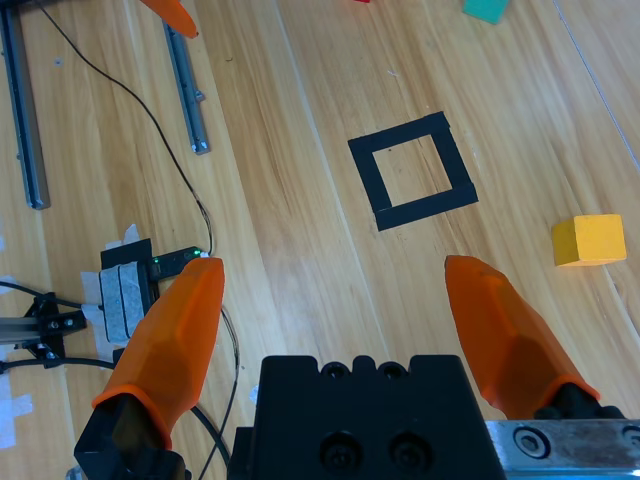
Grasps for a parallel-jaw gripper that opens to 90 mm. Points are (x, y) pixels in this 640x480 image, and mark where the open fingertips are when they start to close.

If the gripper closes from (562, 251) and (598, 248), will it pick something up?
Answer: No

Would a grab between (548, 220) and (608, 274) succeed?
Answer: Yes

